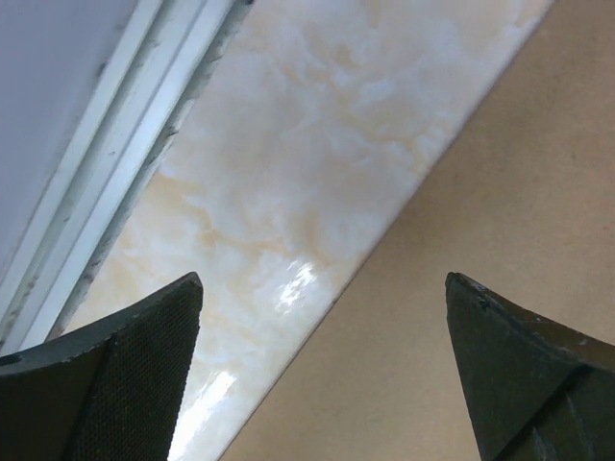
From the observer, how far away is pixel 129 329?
0.095 m

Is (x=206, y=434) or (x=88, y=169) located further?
(x=206, y=434)

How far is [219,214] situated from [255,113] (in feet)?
0.147

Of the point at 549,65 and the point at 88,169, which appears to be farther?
the point at 88,169

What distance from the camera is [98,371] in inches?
3.19

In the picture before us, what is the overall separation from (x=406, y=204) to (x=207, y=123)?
8.6cm

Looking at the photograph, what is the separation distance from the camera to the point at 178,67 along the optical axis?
168 millimetres

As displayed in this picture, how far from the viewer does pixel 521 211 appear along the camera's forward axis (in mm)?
161

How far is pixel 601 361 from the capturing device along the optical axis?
0.071 m

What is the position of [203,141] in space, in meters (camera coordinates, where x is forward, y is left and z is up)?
(0.170, 0.042, 0.036)

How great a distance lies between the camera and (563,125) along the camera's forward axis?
0.492ft

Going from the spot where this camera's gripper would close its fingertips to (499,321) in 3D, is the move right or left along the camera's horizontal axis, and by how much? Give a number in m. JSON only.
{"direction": "right", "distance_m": 0.042}

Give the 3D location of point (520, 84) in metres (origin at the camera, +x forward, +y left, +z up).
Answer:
(0.148, -0.078, 0.053)

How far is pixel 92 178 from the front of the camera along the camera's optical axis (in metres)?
0.188

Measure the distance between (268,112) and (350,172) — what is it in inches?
1.56

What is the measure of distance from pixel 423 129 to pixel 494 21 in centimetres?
4.4

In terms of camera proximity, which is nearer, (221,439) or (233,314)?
(233,314)

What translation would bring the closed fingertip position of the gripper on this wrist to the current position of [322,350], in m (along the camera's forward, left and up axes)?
(0.042, -0.001, -0.036)

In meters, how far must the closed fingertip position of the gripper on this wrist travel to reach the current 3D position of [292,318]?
0.046

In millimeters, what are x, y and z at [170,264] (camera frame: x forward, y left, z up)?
(188, 61, -15)

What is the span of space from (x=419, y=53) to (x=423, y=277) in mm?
89

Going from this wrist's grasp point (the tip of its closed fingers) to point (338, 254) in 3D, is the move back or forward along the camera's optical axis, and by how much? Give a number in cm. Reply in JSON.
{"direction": "forward", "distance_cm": 2.7}

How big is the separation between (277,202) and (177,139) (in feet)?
0.157

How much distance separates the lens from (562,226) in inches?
6.33

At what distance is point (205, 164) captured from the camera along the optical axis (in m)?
0.173

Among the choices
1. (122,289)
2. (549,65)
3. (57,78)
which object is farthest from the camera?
(122,289)

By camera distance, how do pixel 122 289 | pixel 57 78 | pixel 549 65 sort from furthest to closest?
pixel 122 289
pixel 57 78
pixel 549 65
